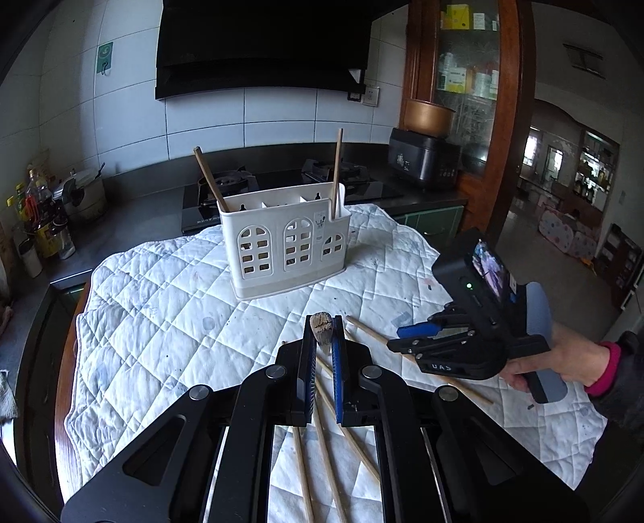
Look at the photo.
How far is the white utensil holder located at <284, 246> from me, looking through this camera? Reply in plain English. Along the camera's viewing axis, the white utensil holder located at <284, 246> is 13.3in out.
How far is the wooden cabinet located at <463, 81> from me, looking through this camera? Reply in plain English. Along the camera's viewing axis, the wooden cabinet located at <463, 81> is 32.6in out.
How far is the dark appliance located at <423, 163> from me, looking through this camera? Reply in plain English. Along the camera's viewing axis, the dark appliance located at <423, 163> is 34.8in out.
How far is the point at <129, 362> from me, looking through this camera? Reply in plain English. Along the camera's viewing axis, the point at <129, 362> is 9.2in out.
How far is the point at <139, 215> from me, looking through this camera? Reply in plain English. Along the camera's viewing axis, the point at <139, 215> is 25.0in out.
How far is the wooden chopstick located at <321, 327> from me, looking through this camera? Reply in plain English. Along the camera's viewing axis, the wooden chopstick located at <321, 327> is 4.3in out.
